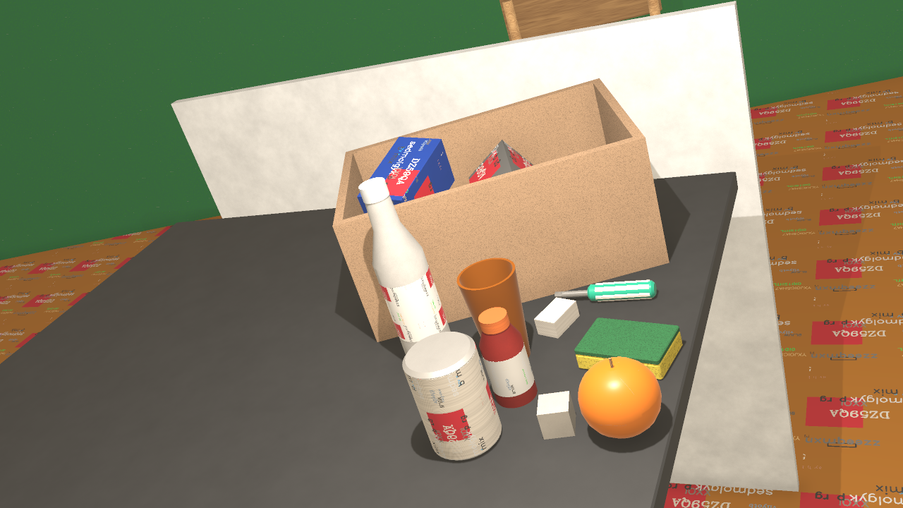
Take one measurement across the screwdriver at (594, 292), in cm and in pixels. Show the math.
Real span ≈ 12.3 cm
Edges: (554, 295), (655, 288)
Span in pixels = sqrt((655 - 554)^2 + (295 - 288)^2) = 101 px
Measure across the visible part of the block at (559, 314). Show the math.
Real span ≈ 5.6 cm
Edges: (540, 334), (574, 300)
Span in pixels = sqrt((574 - 540)^2 + (334 - 300)^2) = 48 px
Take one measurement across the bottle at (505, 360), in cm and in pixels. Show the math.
Real span ≈ 11.0 cm
Edges: (490, 308), (520, 406)
Span in pixels = sqrt((520 - 490)^2 + (406 - 308)^2) = 102 px
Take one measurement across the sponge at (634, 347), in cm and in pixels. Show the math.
Real span ≈ 10.1 cm
Edges: (580, 341), (677, 353)
Span in pixels = sqrt((677 - 580)^2 + (353 - 341)^2) = 98 px
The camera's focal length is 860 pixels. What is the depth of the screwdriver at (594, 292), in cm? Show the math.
Depth = focal length * real span / span in pixels = 860 * 12.3 / 101 = 104.7 cm
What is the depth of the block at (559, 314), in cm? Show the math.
Depth = focal length * real span / span in pixels = 860 * 5.6 / 48 = 100.3 cm
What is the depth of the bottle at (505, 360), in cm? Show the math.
Depth = focal length * real span / span in pixels = 860 * 11.0 / 102 = 92.7 cm
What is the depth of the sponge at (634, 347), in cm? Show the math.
Depth = focal length * real span / span in pixels = 860 * 10.1 / 98 = 88.6 cm
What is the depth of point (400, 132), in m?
1.568
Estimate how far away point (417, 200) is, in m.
1.017
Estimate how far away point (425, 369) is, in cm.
81.2
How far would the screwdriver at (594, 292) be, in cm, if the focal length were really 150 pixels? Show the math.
Depth = focal length * real span / span in pixels = 150 * 12.3 / 101 = 18.3 cm
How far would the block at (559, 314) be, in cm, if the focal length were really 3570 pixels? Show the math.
Depth = focal length * real span / span in pixels = 3570 * 5.6 / 48 = 416.5 cm
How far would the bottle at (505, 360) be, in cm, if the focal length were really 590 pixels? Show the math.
Depth = focal length * real span / span in pixels = 590 * 11.0 / 102 = 63.6 cm
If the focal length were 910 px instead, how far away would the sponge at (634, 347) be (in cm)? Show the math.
Depth = focal length * real span / span in pixels = 910 * 10.1 / 98 = 93.8 cm
